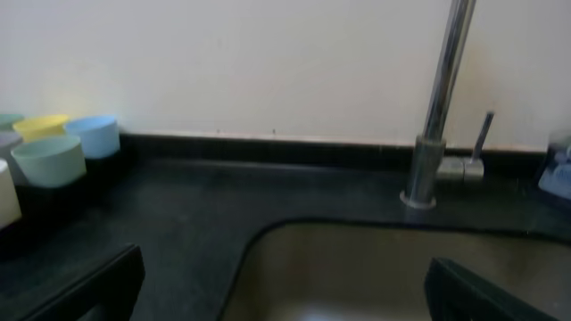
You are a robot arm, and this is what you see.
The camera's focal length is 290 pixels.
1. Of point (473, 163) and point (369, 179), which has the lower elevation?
Point (369, 179).
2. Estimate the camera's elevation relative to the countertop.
Around 24.7 cm.
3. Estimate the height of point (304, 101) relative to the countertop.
Around 11.6 cm.
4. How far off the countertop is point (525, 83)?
Around 14.8 cm.
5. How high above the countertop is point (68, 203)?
Around 2.3 cm.
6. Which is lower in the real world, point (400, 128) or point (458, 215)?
Point (458, 215).
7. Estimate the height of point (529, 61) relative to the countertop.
Around 18.0 cm.
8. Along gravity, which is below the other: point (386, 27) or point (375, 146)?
Point (375, 146).
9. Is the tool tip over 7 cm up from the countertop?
Yes.
